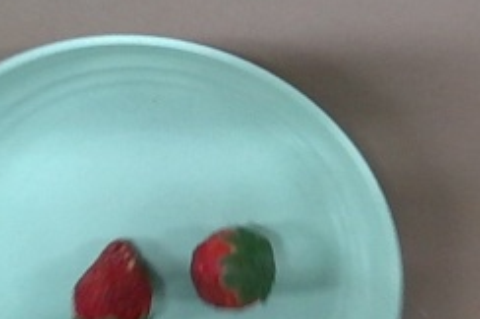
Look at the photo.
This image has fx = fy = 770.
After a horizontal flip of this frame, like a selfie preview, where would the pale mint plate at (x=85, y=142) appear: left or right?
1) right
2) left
1
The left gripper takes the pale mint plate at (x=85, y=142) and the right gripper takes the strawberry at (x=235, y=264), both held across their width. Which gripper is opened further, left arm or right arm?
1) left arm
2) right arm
1
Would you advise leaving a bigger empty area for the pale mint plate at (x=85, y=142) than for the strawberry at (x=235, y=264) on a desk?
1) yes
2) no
1
